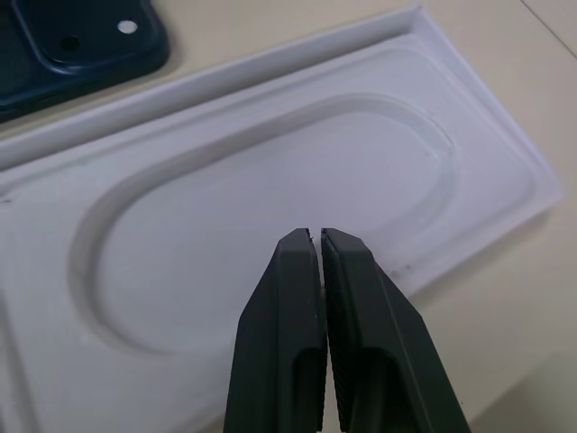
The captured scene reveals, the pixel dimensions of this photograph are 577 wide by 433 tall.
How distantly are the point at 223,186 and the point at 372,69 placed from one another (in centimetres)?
7.5

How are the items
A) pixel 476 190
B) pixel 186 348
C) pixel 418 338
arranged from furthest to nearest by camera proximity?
pixel 476 190
pixel 186 348
pixel 418 338

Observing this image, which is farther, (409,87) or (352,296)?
(409,87)

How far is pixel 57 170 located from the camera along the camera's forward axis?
0.340ft

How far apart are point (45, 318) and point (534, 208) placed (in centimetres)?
15.1

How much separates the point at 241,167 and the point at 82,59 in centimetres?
6.7

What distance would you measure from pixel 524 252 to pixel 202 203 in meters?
0.104

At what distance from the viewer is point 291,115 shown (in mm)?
122

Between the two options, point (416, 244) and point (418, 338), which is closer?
point (418, 338)

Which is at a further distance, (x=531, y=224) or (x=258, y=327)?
(x=531, y=224)

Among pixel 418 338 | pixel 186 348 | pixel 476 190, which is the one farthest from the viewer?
pixel 476 190

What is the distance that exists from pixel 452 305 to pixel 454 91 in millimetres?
85

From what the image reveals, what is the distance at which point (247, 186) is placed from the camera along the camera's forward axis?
4.46 inches

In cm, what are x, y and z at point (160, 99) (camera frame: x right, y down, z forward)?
(-4.1, -3.8, 11.7)

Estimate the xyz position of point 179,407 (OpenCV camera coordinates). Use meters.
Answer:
(-0.024, 0.045, 0.083)

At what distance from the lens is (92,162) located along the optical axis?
0.105m

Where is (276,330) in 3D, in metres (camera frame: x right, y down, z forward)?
(-0.001, 0.020, 0.061)

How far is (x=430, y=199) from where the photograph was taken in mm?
120

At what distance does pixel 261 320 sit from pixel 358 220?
0.058 meters

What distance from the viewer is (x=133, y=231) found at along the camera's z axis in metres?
0.103

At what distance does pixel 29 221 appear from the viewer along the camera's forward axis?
0.097 m

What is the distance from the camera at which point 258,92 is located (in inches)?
4.83

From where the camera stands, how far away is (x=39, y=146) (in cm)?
10.7
